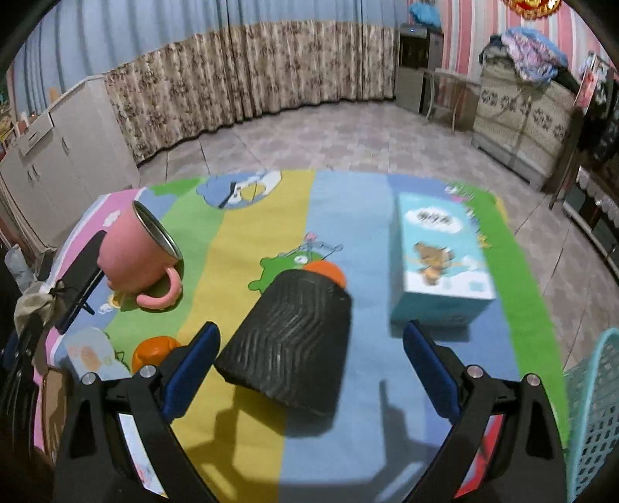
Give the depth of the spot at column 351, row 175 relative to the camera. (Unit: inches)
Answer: 11.8
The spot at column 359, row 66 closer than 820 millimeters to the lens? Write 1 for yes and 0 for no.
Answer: 0
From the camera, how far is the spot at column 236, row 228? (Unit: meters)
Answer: 0.245
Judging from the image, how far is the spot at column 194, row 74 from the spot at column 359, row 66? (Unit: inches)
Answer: 63.8
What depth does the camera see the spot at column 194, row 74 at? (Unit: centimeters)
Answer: 134.9
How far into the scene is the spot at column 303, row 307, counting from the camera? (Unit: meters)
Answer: 0.122
